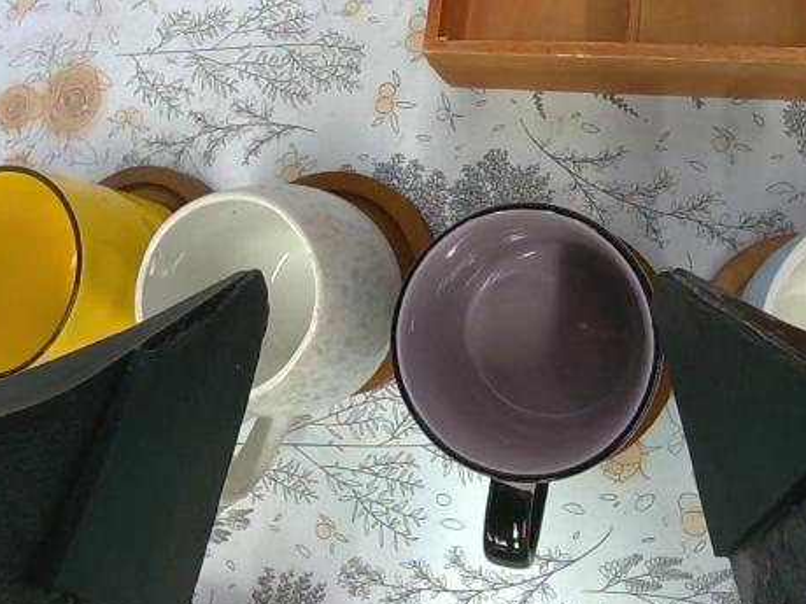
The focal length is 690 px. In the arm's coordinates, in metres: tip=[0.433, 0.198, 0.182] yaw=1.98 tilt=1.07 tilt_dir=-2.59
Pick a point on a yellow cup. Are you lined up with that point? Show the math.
Yellow cup: pixel (27, 263)
Spot straight below the gripper: (556, 309)
Gap right in the image ≈ -0.251 m
Gap up in the image ≈ 0.022 m
Image right, in the arm's axes = (cos(yaw), sin(yaw)) = (cos(1.98), sin(1.98)) = (-0.398, 0.917)
Image up, in the arm's axes = (-sin(yaw), cos(yaw)) = (-0.917, -0.398)
Move = gap right × image right + gap up × image up = -0.251 × (-0.398, 0.917) + 0.022 × (-0.917, -0.398) = (0.080, -0.239) m
Target = tip + move = (0.433, 0.198) + (0.080, -0.239) = (0.513, -0.041) m
Distance to move = √(0.080² + (-0.239)²) = 0.252 m
Lined up (within 0.02 m)? 0.252 ≥ 0.02, so no
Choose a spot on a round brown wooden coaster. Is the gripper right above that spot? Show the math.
Round brown wooden coaster: pixel (393, 212)
Spot straight below the gripper: (556, 309)
Gap right in the image ≈ -0.076 m
Gap up in the image ≈ 0.045 m
Image right, in the arm's axes = (cos(yaw), sin(yaw)) = (cos(1.98), sin(1.98)) = (-0.398, 0.917)
Image up, in the arm's axes = (-sin(yaw), cos(yaw)) = (-0.917, -0.398)
Move = gap right × image right + gap up × image up = -0.076 × (-0.398, 0.917) + 0.045 × (-0.917, -0.398) = (-0.011, -0.088) m
Target = tip + move = (0.433, 0.198) + (-0.011, -0.088) = (0.422, 0.110) m
Distance to move = √((-0.011)² + (-0.088)²) = 0.089 m
Lined up (within 0.02 m)? 0.089 ≥ 0.02, so no
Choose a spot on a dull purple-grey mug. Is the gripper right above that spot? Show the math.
Dull purple-grey mug: pixel (524, 352)
Spot straight below the gripper: (556, 309)
Gap right in the image ≈ -0.014 m
Gap up in the image ≈ -0.019 m
Image right, in the arm's axes = (cos(yaw), sin(yaw)) = (cos(1.98), sin(1.98)) = (-0.398, 0.917)
Image up, in the arm's axes = (-sin(yaw), cos(yaw)) = (-0.917, -0.398)
Move = gap right × image right + gap up × image up = -0.014 × (-0.398, 0.917) + (-0.019) × (-0.917, -0.398) = (0.023, -0.005) m
Target = tip + move = (0.433, 0.198) + (0.023, -0.005) = (0.456, 0.193) m
Distance to move = √(0.023² + (-0.005)²) = 0.024 m
Lined up (within 0.02 m)? 0.024 ≥ 0.02, so no
